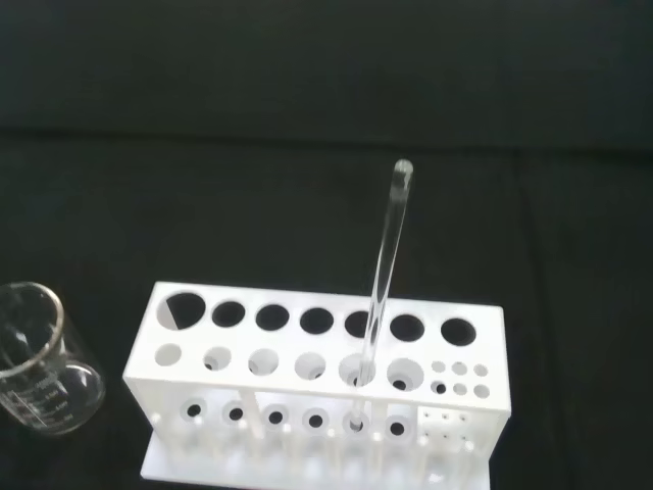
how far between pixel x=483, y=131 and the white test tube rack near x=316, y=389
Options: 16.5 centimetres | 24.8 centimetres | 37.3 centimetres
37.3 centimetres

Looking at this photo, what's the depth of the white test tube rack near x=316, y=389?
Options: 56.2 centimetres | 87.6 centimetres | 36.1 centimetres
36.1 centimetres

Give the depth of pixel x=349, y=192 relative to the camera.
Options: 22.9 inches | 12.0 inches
22.9 inches

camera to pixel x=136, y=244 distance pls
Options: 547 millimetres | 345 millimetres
547 millimetres

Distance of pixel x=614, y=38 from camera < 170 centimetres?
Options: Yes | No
Yes

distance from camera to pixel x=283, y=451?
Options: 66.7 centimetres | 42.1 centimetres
42.1 centimetres

